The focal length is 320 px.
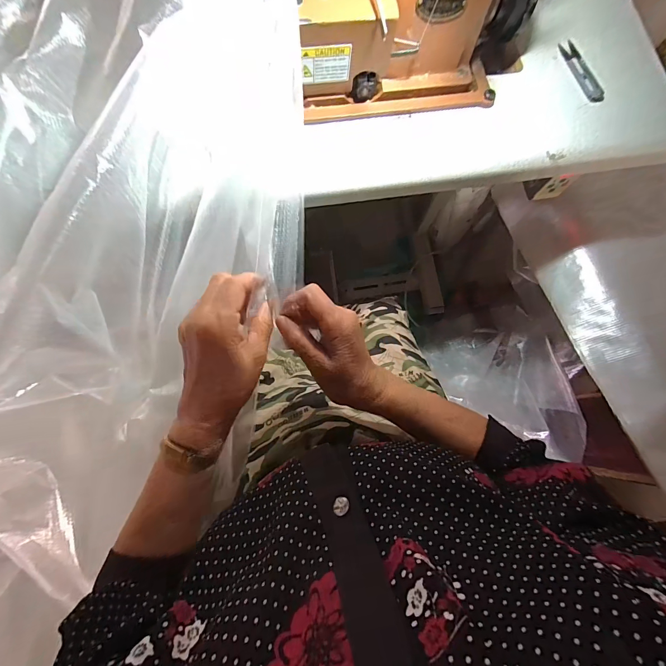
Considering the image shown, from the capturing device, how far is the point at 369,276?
114.6cm

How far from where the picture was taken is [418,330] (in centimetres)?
102.3

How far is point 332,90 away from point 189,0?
163 millimetres

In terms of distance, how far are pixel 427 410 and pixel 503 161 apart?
348 mm

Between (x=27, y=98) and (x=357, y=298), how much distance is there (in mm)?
934

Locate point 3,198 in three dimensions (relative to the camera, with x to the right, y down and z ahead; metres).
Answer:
(-0.355, -0.144, 0.345)

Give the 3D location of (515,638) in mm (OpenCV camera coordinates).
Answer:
(87, 146, 153)

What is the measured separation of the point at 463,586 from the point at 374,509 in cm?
6.9

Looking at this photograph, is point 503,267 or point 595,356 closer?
point 595,356

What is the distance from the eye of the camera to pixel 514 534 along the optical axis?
0.705 feet

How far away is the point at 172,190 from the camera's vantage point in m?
0.370

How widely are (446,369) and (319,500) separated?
0.862 metres

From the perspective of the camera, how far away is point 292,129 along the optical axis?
402mm

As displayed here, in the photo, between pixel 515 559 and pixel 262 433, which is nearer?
pixel 515 559

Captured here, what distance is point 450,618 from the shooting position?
0.503 ft

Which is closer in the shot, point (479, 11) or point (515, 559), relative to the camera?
point (515, 559)

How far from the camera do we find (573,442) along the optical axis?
763mm

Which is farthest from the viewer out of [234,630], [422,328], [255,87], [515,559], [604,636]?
[422,328]

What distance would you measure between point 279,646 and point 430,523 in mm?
118

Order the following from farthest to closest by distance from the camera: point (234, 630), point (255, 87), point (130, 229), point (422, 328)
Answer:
point (422, 328), point (255, 87), point (130, 229), point (234, 630)

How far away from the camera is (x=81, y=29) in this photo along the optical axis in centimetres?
33.7

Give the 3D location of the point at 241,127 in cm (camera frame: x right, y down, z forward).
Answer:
(-10.7, -24.2, 37.7)

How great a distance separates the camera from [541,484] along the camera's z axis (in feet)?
0.839
